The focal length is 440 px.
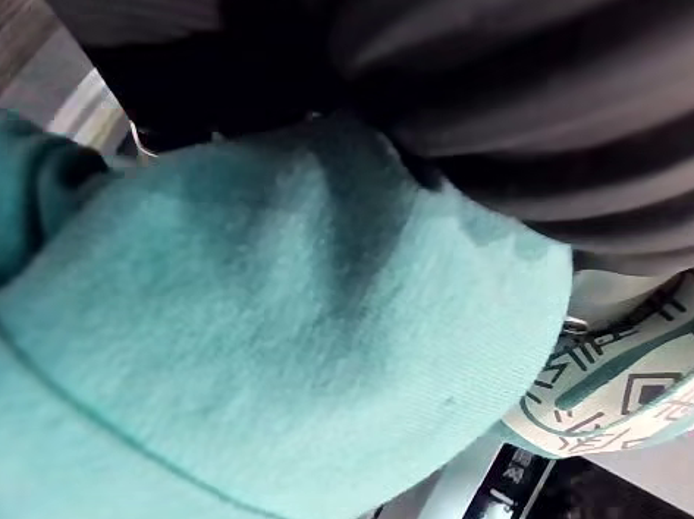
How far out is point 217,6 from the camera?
0.066m

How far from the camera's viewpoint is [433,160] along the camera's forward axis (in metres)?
0.067

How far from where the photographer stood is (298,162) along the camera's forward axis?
6.7 cm

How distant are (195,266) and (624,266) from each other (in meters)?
0.069

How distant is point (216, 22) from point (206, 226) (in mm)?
31

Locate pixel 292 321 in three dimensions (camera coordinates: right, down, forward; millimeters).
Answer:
(-8, 9, 62)

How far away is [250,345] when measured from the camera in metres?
0.061

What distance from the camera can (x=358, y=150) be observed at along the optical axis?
6.8 cm

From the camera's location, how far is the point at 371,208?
0.214ft

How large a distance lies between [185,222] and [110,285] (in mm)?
12

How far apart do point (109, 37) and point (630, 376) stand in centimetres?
13.4

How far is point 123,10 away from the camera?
6.7 cm

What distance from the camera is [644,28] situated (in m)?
0.044

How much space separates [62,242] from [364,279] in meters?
0.040

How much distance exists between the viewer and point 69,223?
62 millimetres

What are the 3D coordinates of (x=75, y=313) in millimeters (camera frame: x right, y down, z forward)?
(-34, 7, 57)

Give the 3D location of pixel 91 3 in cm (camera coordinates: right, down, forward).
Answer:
(-3.6, -3.6, 6.6)
